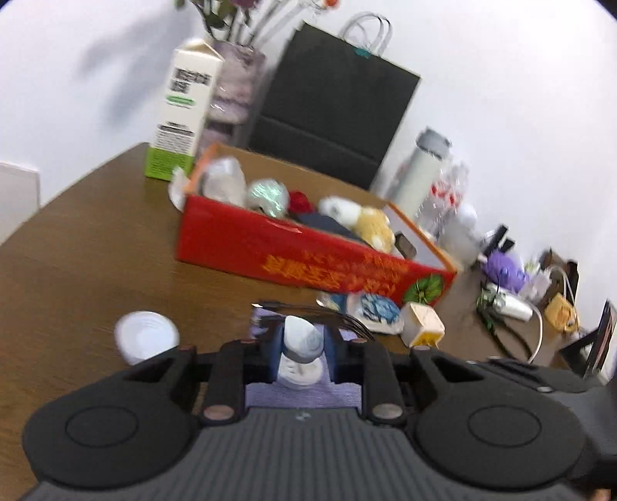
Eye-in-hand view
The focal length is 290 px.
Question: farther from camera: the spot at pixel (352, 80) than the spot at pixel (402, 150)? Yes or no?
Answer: no

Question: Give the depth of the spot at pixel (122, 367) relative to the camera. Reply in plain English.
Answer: It's 14.8 centimetres away.

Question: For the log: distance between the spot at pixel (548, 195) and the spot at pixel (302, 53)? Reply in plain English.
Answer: Somewhere around 97.1 centimetres.

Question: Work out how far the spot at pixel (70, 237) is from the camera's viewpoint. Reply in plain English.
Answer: 21.4 centimetres.

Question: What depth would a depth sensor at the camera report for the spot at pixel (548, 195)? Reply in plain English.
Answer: 75.5 centimetres, roughly.

